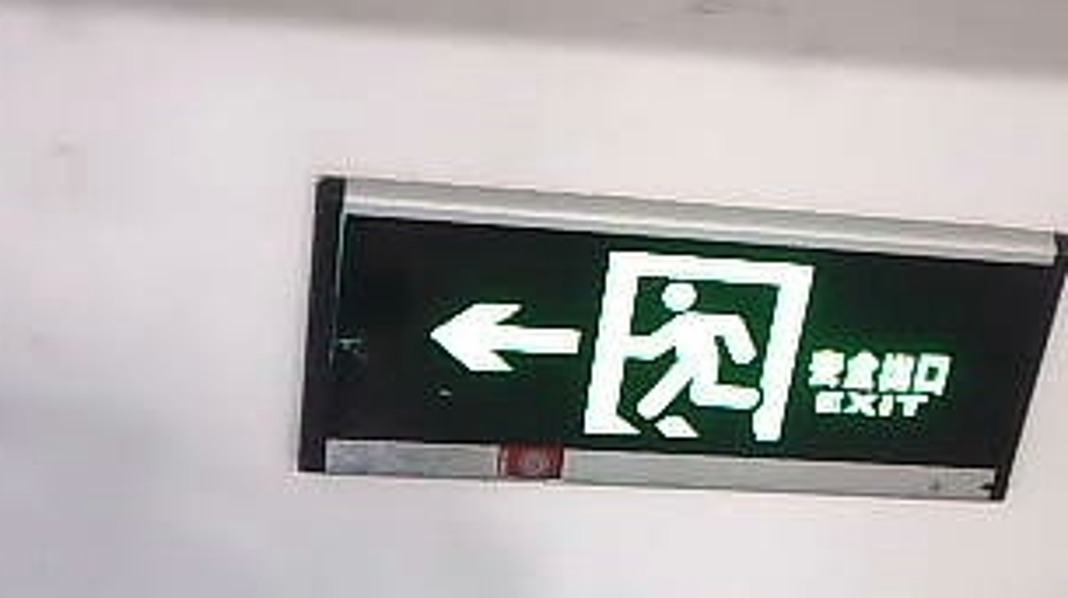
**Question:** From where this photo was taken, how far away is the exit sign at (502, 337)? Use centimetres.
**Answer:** 79.4 centimetres

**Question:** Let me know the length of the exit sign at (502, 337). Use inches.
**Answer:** 15.1 inches

